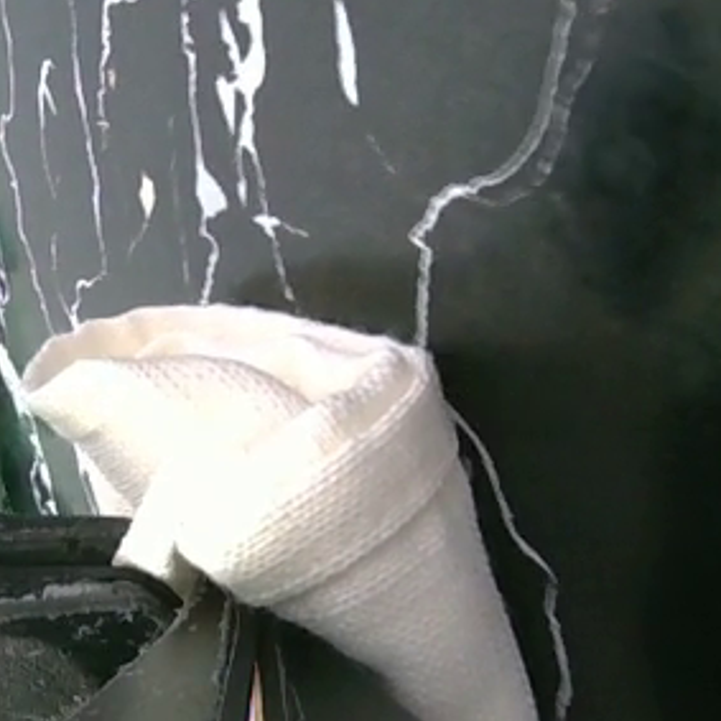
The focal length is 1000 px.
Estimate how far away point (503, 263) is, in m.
0.10
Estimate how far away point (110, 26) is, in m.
0.15
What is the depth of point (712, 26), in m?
0.07
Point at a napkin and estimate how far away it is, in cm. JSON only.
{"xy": [332, 498], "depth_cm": 9.6}
